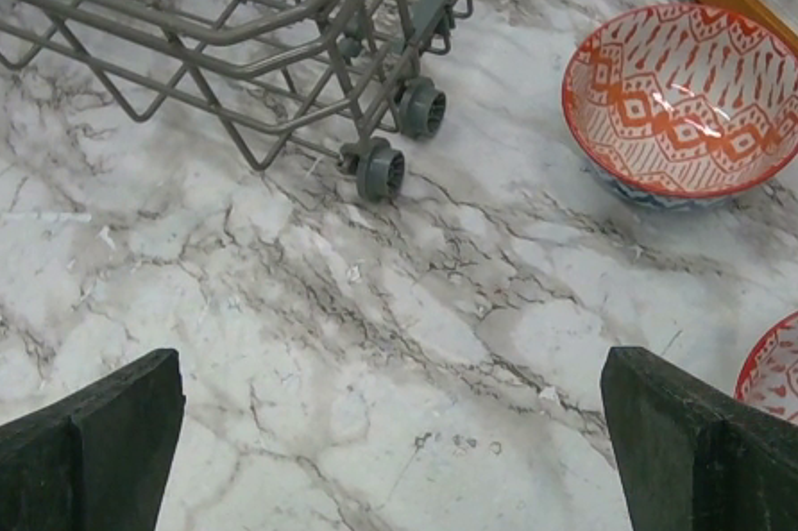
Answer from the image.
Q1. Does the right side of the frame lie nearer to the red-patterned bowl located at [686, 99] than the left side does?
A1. yes

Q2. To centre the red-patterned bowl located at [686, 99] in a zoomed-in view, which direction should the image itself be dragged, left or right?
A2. left

